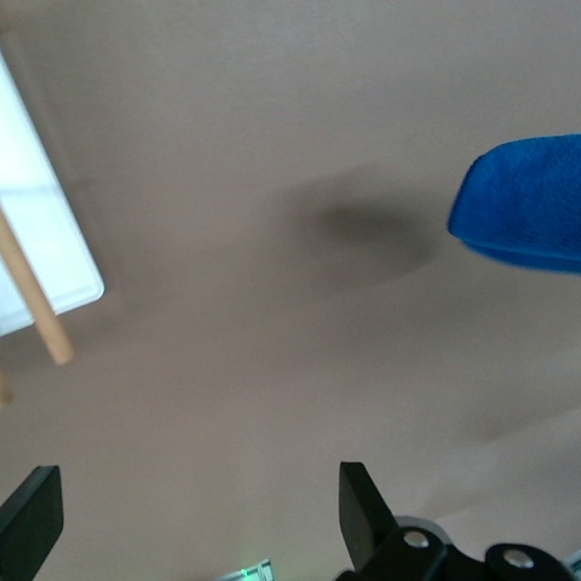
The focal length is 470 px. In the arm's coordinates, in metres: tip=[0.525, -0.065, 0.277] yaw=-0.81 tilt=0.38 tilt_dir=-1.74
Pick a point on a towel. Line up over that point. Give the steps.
Towel: pixel (534, 206)
Spot straight below the gripper: (145, 248)
Error right in the image ~ 0.245 m
Error up in the image ~ 0.054 m
Image right, in the arm's axes = (cos(yaw), sin(yaw)) = (cos(-0.81), sin(-0.81)) = (0.689, -0.724)
Image up, in the arm's axes = (-sin(yaw), cos(yaw)) = (0.724, 0.689)
Move = error right * image right + error up * image up = 0.245 * (0.689, -0.724) + 0.054 * (0.724, 0.689) = (0.208, -0.140) m
Target = tip + move = (0.525, -0.065) + (0.208, -0.140) = (0.733, -0.205) m
Distance to move = sqrt(0.208**2 + (-0.140)**2) = 0.251 m
Already lined up (within 0.02 m)? 0.251 >= 0.02, so no
